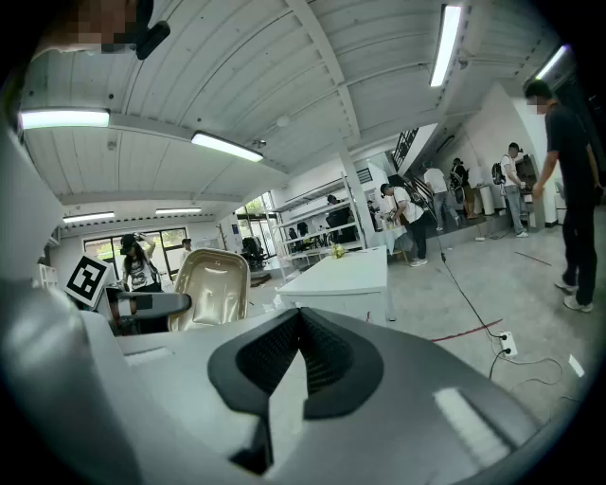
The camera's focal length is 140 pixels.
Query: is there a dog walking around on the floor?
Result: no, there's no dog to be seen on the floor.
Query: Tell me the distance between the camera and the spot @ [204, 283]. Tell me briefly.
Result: The camera is separated from the spot @ [204, 283] by 0.21 metres.
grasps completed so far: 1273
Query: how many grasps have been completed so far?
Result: 1273 grasps have been completed so far.
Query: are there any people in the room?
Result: yes, several people
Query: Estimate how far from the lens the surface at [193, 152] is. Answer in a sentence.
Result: Seen from the camera, the surface at [193, 152] lies at a depth of 1.75 metres.
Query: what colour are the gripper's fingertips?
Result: the gripper's fingertips are black.
